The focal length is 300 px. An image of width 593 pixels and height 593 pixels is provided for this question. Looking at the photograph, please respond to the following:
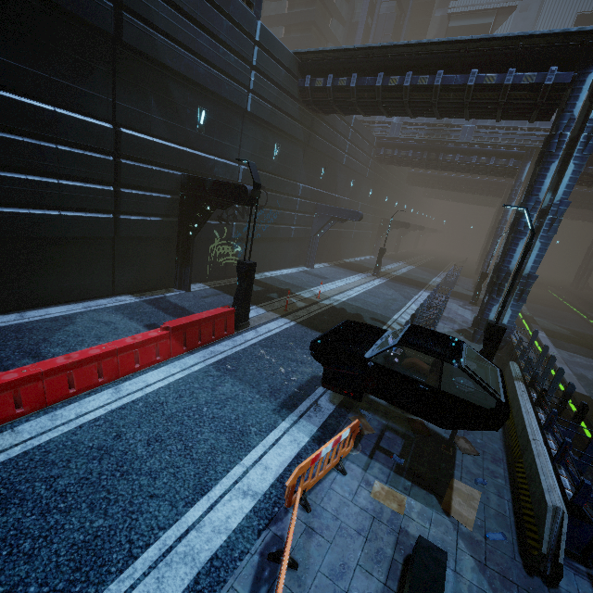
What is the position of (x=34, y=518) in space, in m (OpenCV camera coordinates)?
(-3.56, 3.02, 4.04)

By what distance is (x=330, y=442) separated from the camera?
5.02 m

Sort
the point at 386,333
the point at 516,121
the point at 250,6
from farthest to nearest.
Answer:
the point at 516,121
the point at 250,6
the point at 386,333

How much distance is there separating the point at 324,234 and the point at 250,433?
20920mm

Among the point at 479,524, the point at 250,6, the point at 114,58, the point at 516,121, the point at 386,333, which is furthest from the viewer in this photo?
the point at 516,121

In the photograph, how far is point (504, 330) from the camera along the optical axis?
823 centimetres

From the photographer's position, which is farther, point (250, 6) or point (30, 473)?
point (250, 6)

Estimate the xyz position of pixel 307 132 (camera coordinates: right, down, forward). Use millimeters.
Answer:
(665, -10270, 18516)

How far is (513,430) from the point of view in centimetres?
748

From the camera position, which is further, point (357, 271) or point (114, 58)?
point (357, 271)

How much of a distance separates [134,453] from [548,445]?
850cm

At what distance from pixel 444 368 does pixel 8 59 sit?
12.6 meters

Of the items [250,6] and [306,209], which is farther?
[306,209]

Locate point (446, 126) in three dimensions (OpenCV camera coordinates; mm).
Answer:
(12806, -14551, 25375)

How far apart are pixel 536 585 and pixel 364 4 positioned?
60.7m

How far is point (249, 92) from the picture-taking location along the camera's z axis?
14.0 metres

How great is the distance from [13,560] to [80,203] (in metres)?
9.14

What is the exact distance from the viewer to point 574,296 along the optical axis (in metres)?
40.2

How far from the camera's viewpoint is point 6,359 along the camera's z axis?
273 inches

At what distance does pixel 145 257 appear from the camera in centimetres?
1209

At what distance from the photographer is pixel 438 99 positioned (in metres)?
13.6

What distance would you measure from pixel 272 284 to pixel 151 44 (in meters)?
11.1

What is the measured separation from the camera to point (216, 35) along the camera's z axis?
11.6 metres
